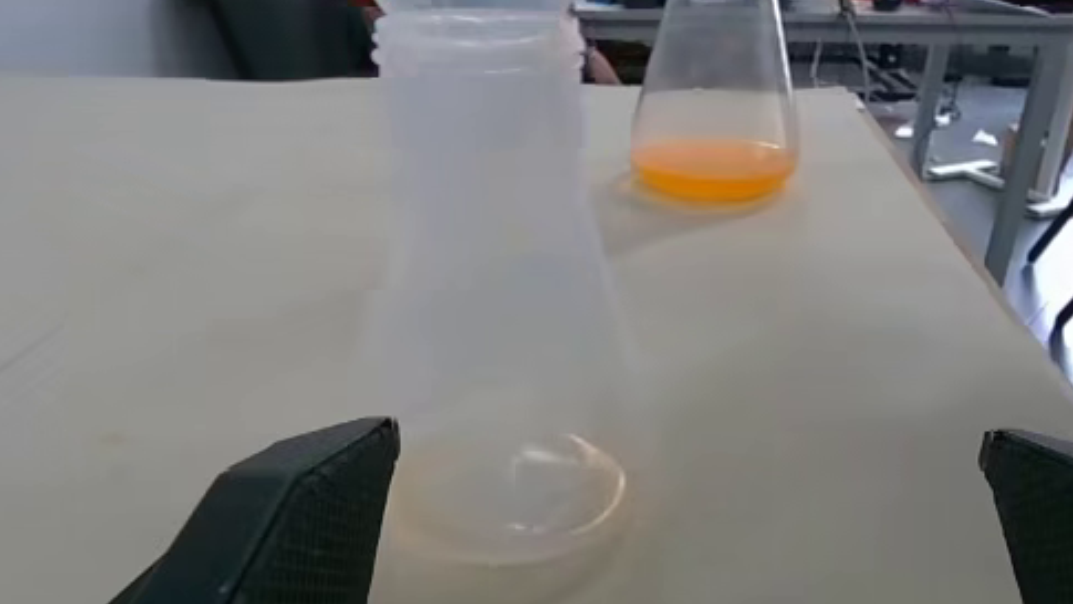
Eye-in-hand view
Someone facing the camera is told to glance toward the orange liquid near (722, 169). With 12 o'clock straight ahead, should they glance nearer 9 o'clock or 3 o'clock? Format: JSON
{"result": "9 o'clock"}
With columns numbered from the right edge, is the column shift that would bring the orange liquid near (722, 169) to the centre positive or negative? Format: JSON
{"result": "positive"}
